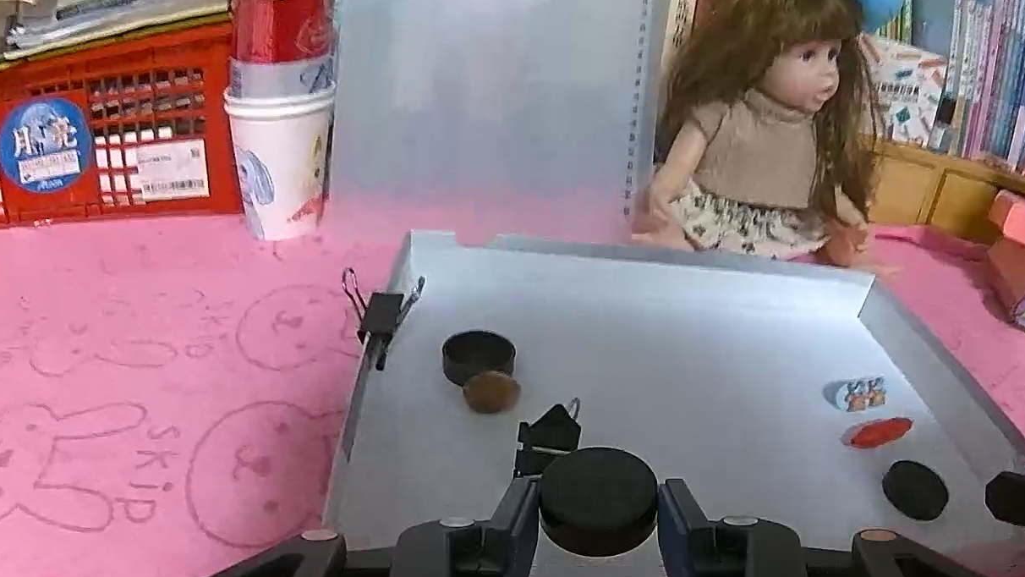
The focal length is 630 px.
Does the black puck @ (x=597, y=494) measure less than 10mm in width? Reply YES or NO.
NO
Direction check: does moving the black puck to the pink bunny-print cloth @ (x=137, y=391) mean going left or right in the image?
left
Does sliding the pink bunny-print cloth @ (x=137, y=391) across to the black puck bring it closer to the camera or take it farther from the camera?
closer
